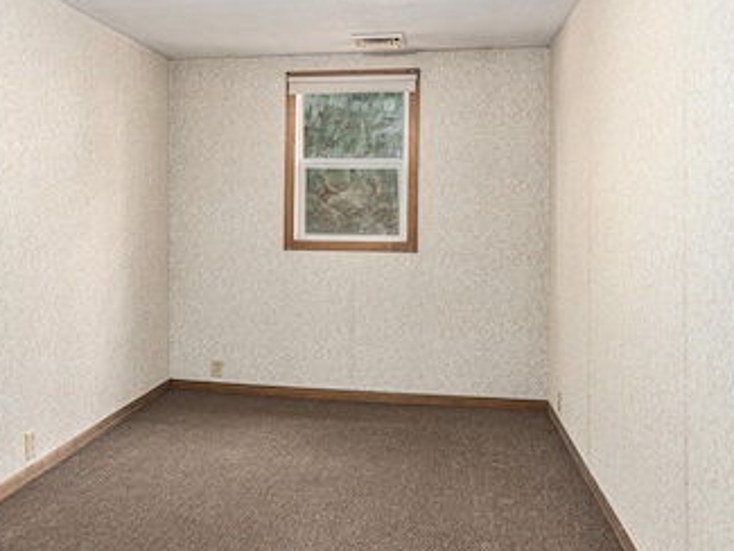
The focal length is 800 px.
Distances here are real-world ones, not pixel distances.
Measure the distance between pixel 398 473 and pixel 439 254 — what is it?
187cm

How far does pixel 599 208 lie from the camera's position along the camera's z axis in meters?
3.82

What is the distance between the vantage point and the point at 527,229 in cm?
565

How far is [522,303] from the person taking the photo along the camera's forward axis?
5.68 meters

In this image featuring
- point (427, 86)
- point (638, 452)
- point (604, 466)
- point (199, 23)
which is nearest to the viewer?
point (638, 452)

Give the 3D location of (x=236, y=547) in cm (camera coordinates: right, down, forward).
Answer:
(-54, 110, 333)

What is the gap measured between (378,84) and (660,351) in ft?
11.3

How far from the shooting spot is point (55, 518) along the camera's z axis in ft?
11.5

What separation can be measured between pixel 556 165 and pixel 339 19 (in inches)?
66.6

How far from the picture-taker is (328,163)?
5.86 m

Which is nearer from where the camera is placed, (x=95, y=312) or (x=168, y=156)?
(x=95, y=312)

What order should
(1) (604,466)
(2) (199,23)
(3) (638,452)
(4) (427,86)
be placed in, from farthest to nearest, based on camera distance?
1. (4) (427,86)
2. (2) (199,23)
3. (1) (604,466)
4. (3) (638,452)

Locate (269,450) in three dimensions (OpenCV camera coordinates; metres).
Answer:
(-0.56, 0.99, 4.65)

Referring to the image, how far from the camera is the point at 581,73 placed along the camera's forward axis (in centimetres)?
427

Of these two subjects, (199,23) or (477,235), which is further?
(477,235)

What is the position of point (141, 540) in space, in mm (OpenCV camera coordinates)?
(-939, 1092, 3347)

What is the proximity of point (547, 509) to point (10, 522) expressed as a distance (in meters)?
2.40

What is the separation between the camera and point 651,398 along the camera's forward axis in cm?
291

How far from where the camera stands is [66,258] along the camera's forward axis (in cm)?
426

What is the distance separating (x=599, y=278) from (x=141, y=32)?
3109 millimetres

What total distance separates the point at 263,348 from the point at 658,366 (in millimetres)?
3562

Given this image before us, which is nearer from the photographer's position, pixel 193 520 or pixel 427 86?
pixel 193 520

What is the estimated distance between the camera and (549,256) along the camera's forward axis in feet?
18.2
